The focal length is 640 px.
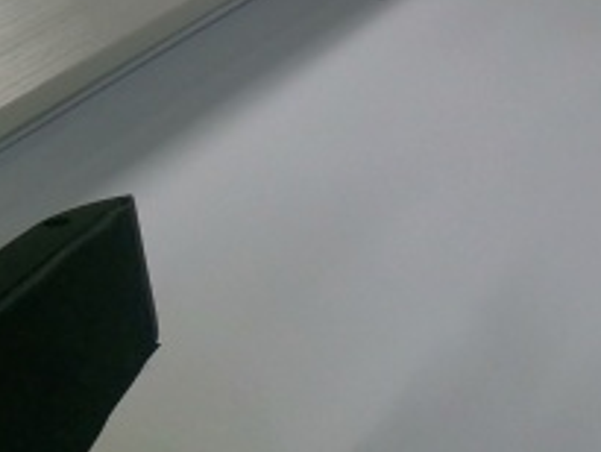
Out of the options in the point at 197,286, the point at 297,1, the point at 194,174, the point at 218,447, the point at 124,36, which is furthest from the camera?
the point at 297,1

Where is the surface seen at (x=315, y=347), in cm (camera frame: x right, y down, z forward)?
(0.4, 3.3, 17.3)

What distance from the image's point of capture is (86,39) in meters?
0.245

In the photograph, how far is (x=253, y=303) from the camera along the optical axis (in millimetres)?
185

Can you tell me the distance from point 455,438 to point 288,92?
0.141m

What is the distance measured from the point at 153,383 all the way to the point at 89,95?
0.121 m

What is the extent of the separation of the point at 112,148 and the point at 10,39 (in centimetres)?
6.1

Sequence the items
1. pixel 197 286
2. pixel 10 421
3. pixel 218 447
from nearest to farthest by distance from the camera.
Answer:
pixel 10 421, pixel 218 447, pixel 197 286

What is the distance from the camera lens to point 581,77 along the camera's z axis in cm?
22.8

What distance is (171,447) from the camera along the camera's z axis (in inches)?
6.37

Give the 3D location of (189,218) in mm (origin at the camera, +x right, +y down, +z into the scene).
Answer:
(-34, -2, 208)

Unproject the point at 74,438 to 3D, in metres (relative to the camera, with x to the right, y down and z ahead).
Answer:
(-0.026, 0.025, 0.079)

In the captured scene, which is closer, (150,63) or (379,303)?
(379,303)

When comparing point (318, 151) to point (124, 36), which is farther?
point (124, 36)

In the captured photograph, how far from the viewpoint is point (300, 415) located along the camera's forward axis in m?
0.162

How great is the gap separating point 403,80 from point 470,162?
0.048m

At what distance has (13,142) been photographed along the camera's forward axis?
0.774 ft

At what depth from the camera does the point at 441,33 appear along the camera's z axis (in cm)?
25.3

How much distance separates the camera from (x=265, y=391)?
0.548ft

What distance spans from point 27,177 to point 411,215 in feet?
0.418

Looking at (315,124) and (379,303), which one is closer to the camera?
(379,303)

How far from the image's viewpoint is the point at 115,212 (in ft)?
0.296

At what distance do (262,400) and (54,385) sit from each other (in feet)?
0.311
